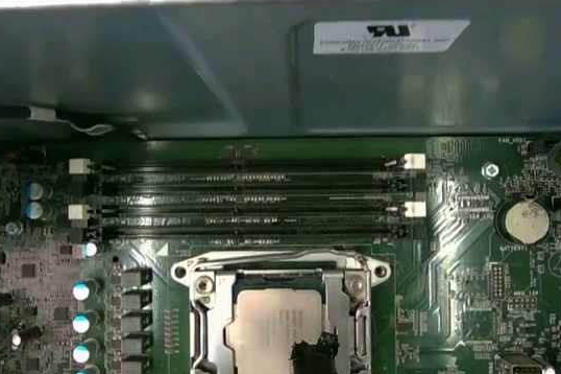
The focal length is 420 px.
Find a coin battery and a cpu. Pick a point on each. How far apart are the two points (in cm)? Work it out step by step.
Coin battery: pixel (525, 219), depth ≈ 18.8 cm
Cpu: pixel (272, 331), depth ≈ 18.8 cm
Offset across the image ≈ 12.6 cm
Depth offset = 18.8 - 18.8 = 0.0 cm
Straight-line distance = √(offset across the image² + depth offset²) = √(12.6² + 0.0²) = 12.6 cm
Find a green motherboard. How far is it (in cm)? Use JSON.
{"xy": [455, 287], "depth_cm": 19.4}
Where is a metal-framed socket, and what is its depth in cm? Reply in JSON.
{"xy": [196, 331], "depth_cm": 19.2}
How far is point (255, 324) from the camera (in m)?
0.188
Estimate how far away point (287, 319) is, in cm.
18.7
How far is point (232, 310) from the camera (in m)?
0.189
